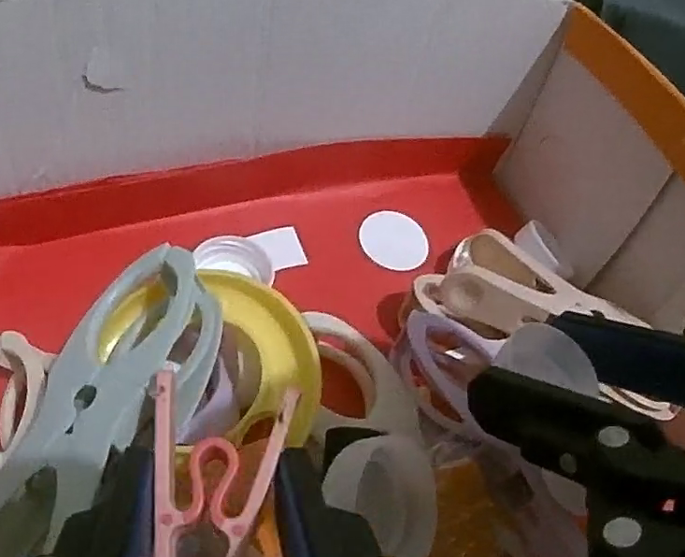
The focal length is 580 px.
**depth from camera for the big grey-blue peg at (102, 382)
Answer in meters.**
0.128 m

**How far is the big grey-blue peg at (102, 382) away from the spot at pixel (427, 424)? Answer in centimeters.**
10.3 cm

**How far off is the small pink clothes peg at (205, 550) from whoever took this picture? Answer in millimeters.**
102 mm

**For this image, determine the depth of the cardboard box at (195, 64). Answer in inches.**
7.3 in

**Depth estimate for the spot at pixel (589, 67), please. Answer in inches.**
8.9 in

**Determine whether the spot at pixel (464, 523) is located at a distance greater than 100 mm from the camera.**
yes

